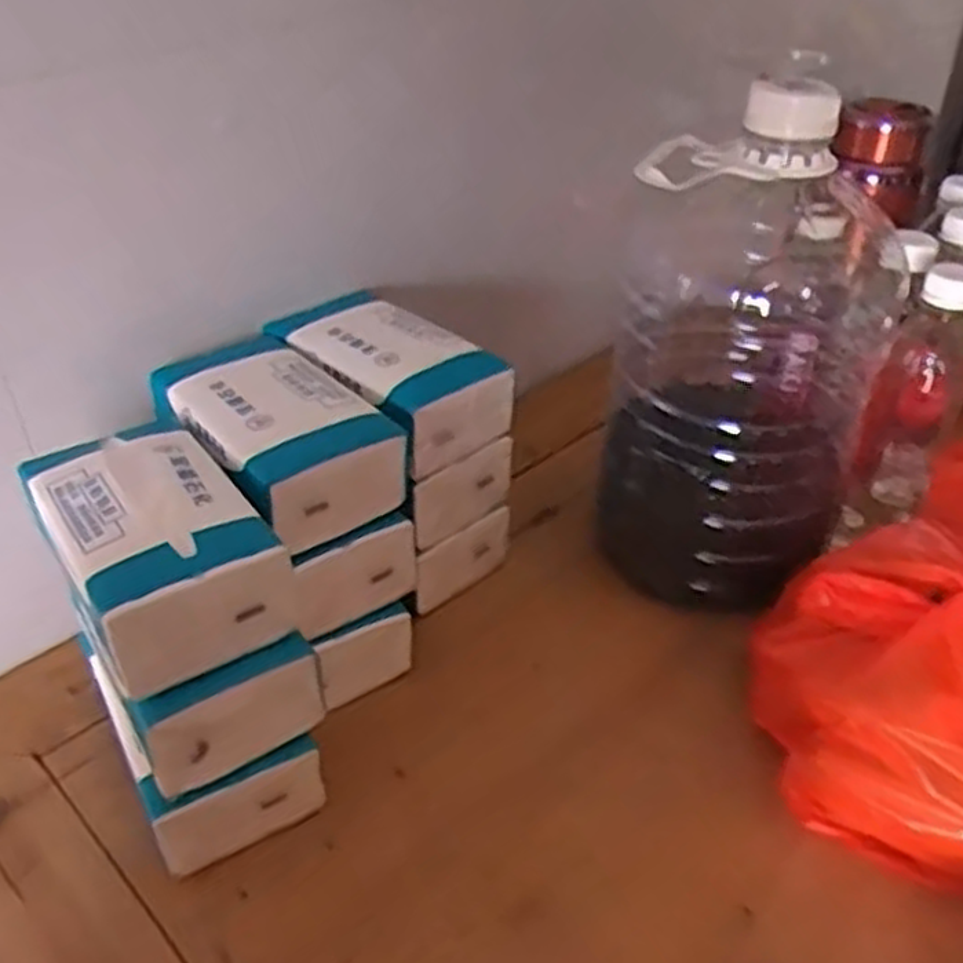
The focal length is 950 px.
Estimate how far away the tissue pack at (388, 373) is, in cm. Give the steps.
Endpoints: (263, 329), (510, 427)
Actual span ≈ 17.9 cm
Span in the image = √((510 - 263)² + (427 - 329)²) = 266 px
Distance from the camera = focal length × actual span / span in the image = 950 × 17.9 / 266 = 63.9 cm
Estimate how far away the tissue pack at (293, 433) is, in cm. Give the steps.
Endpoints: (206, 352), (369, 523)
Actual span ≈ 14.4 cm
Span in the image = √((369 - 206)² + (523 - 352)²) = 236 px
Distance from the camera = focal length × actual span / span in the image = 950 × 14.4 / 236 = 58.0 cm
